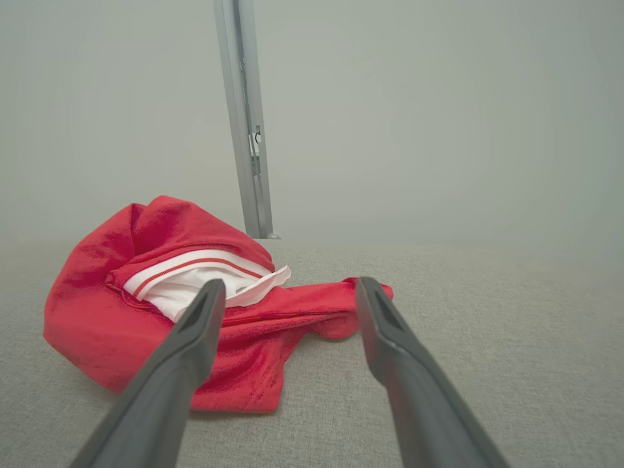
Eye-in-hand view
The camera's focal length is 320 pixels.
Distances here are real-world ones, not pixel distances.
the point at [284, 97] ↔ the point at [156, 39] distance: 293mm.
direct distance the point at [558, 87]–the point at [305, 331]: 650mm.
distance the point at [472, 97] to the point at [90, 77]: 814mm.
